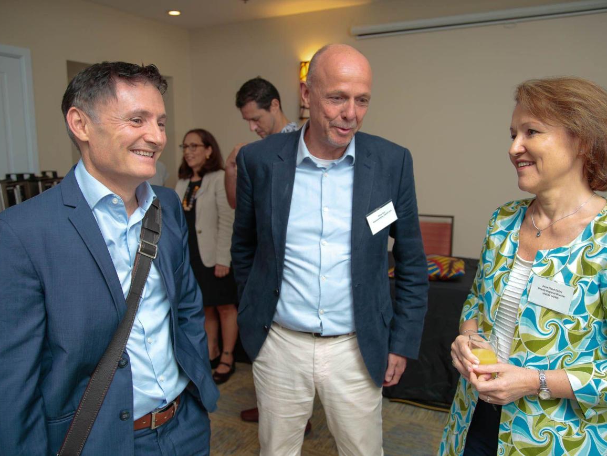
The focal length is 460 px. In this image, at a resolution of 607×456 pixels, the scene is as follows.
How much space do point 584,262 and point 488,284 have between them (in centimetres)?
26

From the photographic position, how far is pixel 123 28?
17.6 ft

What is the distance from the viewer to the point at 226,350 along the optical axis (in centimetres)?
341

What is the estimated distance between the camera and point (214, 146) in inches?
133

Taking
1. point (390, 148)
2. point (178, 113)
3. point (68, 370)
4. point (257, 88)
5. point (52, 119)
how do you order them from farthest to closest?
point (178, 113), point (52, 119), point (257, 88), point (390, 148), point (68, 370)

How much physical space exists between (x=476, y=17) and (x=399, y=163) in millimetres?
3715

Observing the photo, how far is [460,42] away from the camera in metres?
4.72

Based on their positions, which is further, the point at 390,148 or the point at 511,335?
the point at 390,148

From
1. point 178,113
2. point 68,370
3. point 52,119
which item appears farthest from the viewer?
point 178,113

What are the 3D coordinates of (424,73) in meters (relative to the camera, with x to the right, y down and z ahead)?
(1.29, -1.63, 4.94)

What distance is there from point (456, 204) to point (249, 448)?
3.46 meters

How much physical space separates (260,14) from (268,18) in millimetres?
185

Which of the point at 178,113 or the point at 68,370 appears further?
the point at 178,113

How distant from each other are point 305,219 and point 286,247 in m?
0.12

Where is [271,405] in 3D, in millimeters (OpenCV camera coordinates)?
(-112, 625, 1639)

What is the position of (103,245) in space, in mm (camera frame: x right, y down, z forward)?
(-454, 40, 1052)

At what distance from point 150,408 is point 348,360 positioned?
0.66m

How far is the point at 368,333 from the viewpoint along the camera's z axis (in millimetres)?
1536

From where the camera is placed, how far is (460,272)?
289cm

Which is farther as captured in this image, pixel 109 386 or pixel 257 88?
pixel 257 88

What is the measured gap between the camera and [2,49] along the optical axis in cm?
409

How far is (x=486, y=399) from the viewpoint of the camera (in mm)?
1102

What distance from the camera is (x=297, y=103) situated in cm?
565
